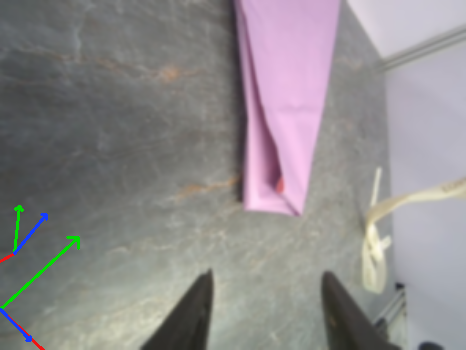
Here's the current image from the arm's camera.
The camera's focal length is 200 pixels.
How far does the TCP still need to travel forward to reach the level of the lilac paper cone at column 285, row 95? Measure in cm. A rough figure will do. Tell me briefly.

Still 20 cm.

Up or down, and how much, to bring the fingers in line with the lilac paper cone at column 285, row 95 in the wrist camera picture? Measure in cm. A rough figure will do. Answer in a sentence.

Jog 5 cm up.

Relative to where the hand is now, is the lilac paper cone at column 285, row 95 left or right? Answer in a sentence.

I'd say right.

